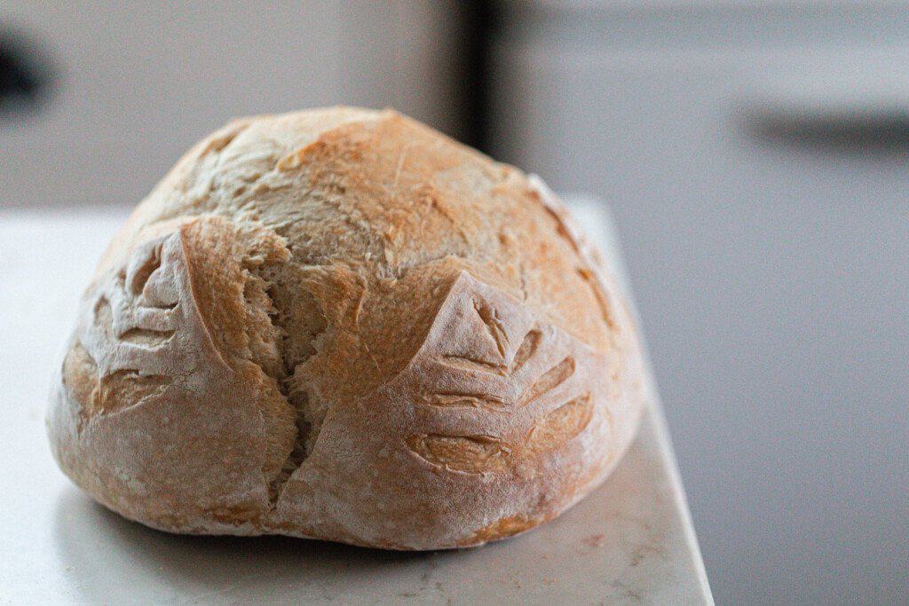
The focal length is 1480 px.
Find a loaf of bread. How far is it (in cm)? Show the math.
Pixel: (347, 344)
Opposite edges: (70, 344), (634, 340)
Apparent span = sqrt((634 - 70)^2 + (344 - 340)^2) = 564 px
Actual span ≈ 21.0 cm
Depth = focal length * actual span / apparent span = 1480 * 21.0 / 564 = 55.1 cm
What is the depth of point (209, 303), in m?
0.547
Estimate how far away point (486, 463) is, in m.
0.542
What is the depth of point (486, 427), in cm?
54.1
